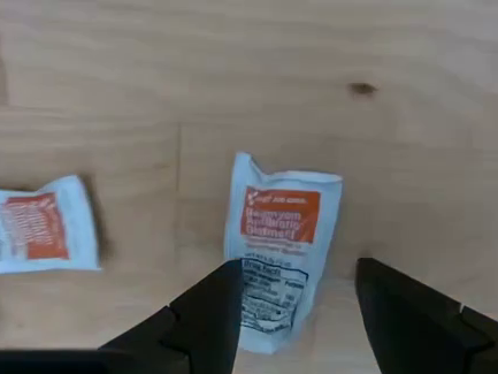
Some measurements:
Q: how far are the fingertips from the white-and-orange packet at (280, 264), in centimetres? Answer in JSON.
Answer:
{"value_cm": 0.7}
